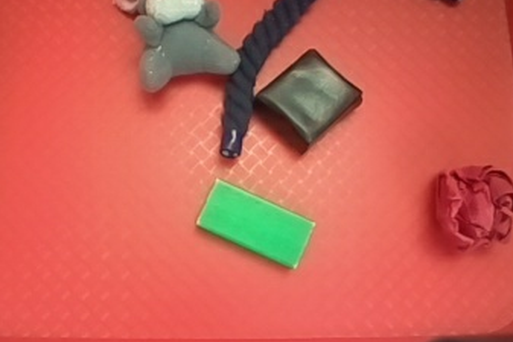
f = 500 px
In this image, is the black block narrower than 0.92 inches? no
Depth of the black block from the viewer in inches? about 11 inches
